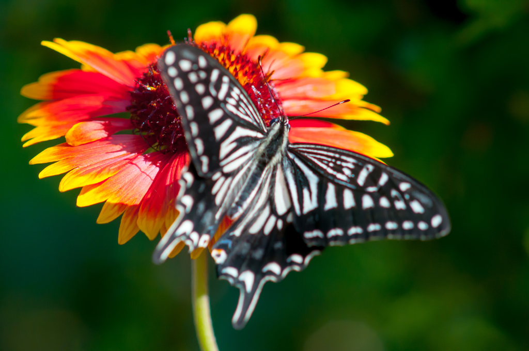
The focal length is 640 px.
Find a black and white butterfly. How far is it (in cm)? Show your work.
Position in the image: (276, 185)
Edges: (161, 75), (439, 236)
Apparent size = √((439 − 161)² + (236 − 75)²) = 321 px
Physical size ≈ 6.2 cm
Depth = focal length × physical size / apparent size = 640 × 6.2 / 321 = 12.4 cm
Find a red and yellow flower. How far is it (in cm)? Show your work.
Position in the image: (156, 117)
Edges: (24, 144), (362, 86)
Apparent size = √((362 − 24)² + (144 − 86)²) = 343 px
Physical size ≈ 7.6 cm
Depth = focal length × physical size / apparent size = 640 × 7.6 / 343 = 14.2 cm
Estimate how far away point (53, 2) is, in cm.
17.3
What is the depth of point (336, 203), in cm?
12.7
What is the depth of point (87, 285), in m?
0.196
